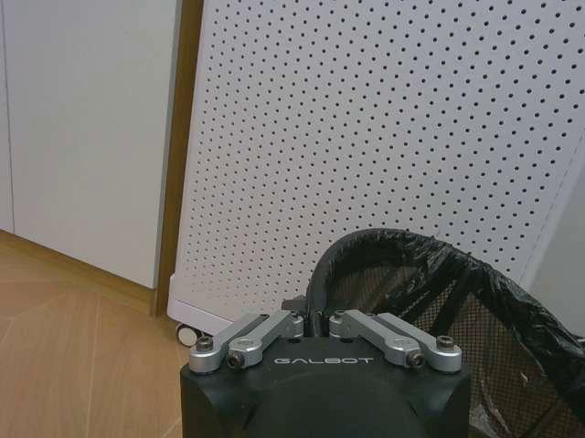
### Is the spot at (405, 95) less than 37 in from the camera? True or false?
true

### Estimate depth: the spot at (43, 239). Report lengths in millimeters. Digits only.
800

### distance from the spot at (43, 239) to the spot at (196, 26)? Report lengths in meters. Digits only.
0.58

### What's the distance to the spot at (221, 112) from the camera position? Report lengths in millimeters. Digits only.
570

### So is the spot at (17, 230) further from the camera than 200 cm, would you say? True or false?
false

